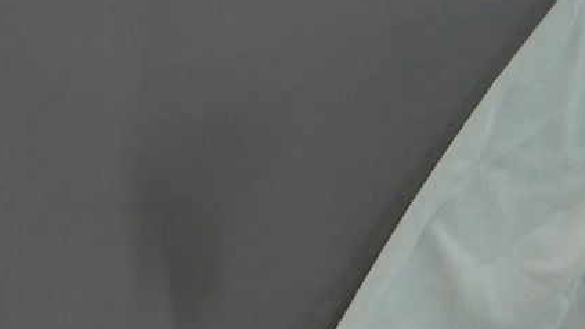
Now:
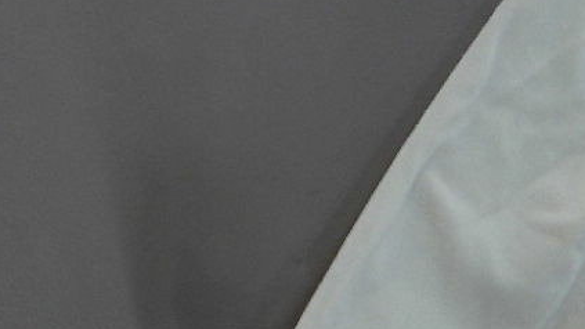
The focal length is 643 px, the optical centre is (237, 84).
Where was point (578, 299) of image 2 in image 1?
out of view
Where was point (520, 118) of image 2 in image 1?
[515, 178]
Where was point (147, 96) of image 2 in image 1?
[194, 156]
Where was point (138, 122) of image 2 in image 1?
[187, 178]
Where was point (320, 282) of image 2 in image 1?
[340, 320]
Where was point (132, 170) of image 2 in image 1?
[181, 220]
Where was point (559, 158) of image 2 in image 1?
[549, 213]
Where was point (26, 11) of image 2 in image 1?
[96, 84]
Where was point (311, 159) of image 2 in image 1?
[333, 212]
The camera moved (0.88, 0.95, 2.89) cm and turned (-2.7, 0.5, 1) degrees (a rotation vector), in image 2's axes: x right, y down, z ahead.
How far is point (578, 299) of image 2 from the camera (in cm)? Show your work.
In image 1: out of view, so can't triangulate
Estimated depth ≈ 17.7 cm
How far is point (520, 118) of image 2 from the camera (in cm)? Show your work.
In image 1: (515, 178)
Lens distortion: small
Without the rotation = (515, 178) rotated by (2.7, -0.5, -1) degrees = (508, 142)
Parallax in y = 142 − 118 = 24 px
Pixels from centre = 142 − 84 = 58 px
Depth = (focal length × move down − pixels from centre × move ahead) / parallax = (643 × 0.95 − 58 × 2.89) / 24 = (610.85 − 167.62) / 24 = 443.23 / 24 = 18.5 cm
